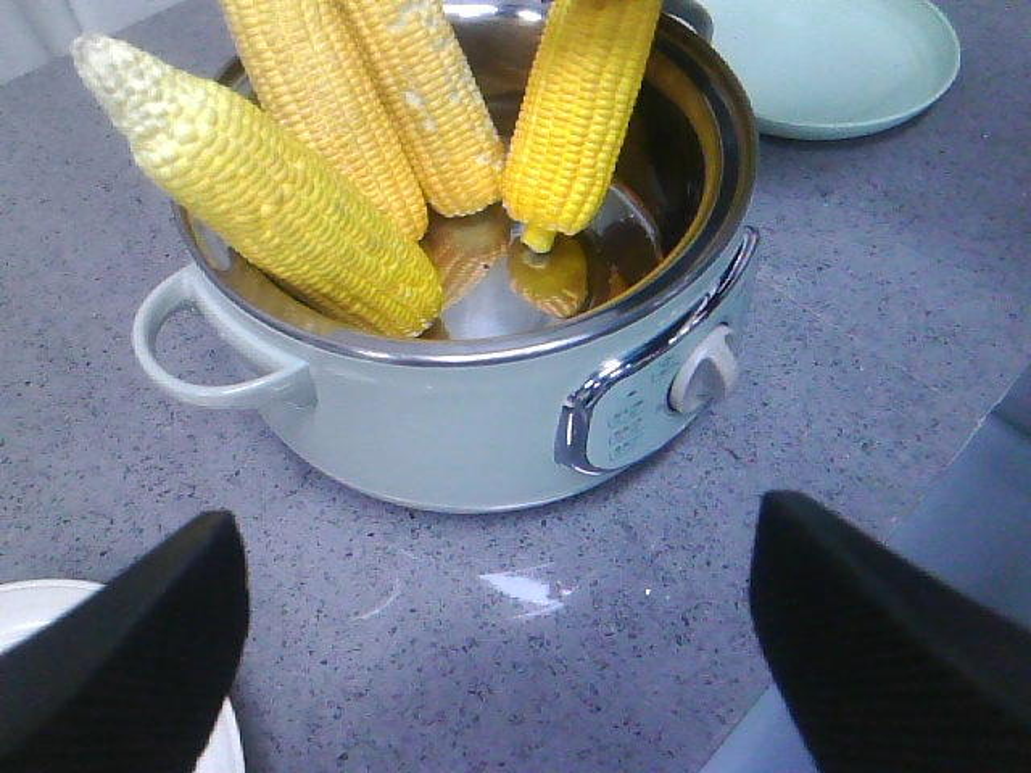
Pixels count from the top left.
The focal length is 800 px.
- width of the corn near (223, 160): 4.3 centimeters.
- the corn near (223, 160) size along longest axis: 17.2 centimeters.
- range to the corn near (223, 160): 25.6 centimeters.
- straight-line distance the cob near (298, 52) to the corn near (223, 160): 9.9 centimeters.
